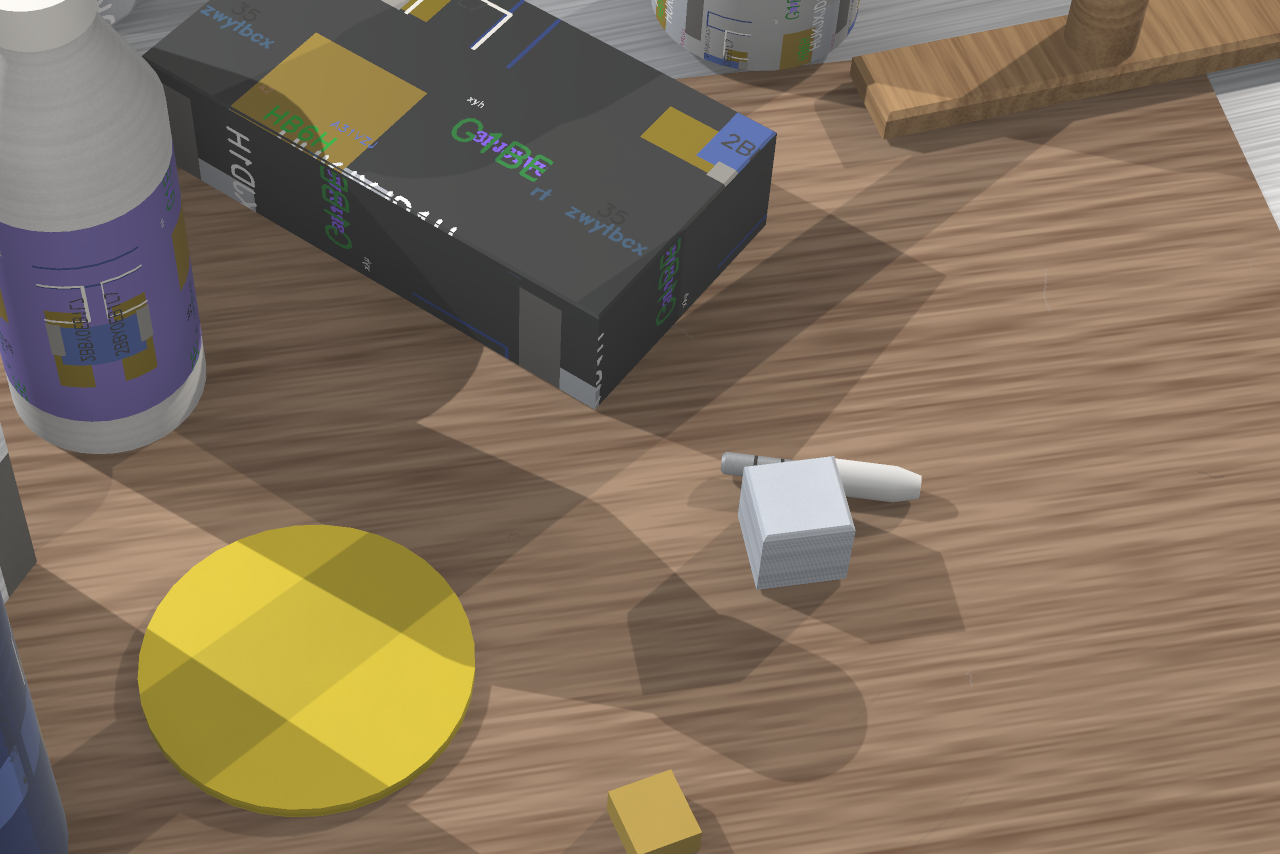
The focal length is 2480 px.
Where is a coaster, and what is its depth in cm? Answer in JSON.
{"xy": [306, 670], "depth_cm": 65.2}
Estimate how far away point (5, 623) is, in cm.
53.9
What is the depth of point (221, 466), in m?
0.696
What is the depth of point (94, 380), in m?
0.671
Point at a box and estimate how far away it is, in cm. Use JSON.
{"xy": [475, 166], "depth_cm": 71.4}
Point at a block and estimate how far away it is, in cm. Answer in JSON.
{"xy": [654, 817], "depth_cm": 62.4}
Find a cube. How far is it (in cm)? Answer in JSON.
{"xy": [795, 522], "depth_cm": 66.2}
